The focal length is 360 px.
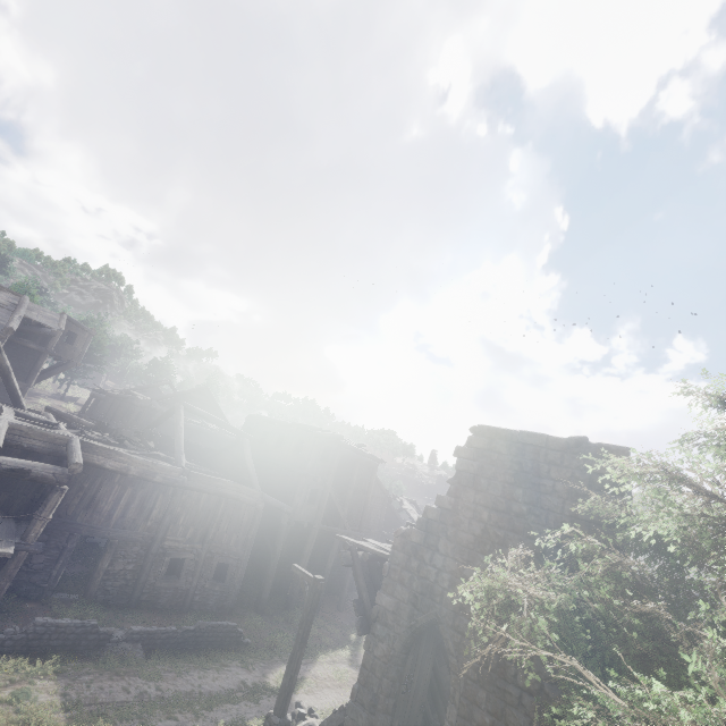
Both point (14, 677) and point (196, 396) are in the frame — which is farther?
point (196, 396)

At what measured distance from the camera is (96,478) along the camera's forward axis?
49.1 ft

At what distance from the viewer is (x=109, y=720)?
9.27m

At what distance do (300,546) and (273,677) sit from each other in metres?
11.1

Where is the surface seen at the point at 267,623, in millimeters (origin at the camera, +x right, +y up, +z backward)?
(-5030, -13660, -19047)

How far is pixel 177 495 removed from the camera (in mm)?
17094

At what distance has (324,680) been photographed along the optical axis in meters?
15.5

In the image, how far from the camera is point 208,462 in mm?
25656

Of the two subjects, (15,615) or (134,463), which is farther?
(134,463)

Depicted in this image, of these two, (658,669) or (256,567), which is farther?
(256,567)

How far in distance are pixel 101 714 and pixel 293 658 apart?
16.1 ft

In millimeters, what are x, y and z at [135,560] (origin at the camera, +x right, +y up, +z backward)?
(-9893, -8610, -15789)

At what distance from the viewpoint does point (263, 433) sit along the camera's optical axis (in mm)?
27750

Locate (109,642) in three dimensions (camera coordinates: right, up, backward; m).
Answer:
(-8.48, -9.35, -12.14)

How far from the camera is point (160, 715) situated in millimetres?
10203

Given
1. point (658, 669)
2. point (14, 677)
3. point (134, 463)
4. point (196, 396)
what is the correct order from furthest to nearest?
point (196, 396)
point (134, 463)
point (14, 677)
point (658, 669)

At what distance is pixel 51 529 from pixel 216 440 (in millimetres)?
26900

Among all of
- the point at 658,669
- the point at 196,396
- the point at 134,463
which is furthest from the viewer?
the point at 196,396

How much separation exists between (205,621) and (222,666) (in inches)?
102

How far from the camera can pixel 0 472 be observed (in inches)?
447

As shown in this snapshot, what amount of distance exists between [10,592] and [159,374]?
49.7 metres

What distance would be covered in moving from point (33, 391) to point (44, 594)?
1444 inches

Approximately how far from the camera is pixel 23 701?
891 cm
